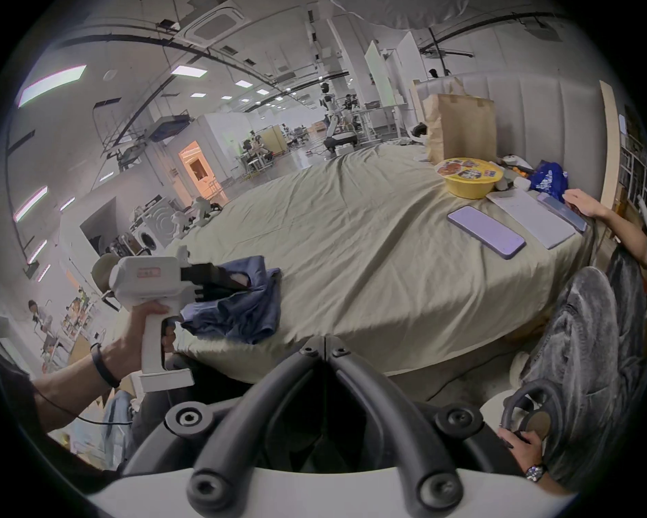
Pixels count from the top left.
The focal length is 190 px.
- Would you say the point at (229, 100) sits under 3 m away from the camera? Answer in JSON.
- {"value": false}
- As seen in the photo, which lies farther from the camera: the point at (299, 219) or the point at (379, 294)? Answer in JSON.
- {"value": "point at (299, 219)"}
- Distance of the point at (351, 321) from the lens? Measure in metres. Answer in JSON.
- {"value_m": 0.262}
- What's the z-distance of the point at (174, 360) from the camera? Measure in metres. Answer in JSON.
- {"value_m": 0.306}
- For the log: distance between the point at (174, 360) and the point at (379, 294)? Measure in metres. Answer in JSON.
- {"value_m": 0.444}
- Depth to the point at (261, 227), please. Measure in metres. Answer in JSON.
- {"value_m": 0.632}
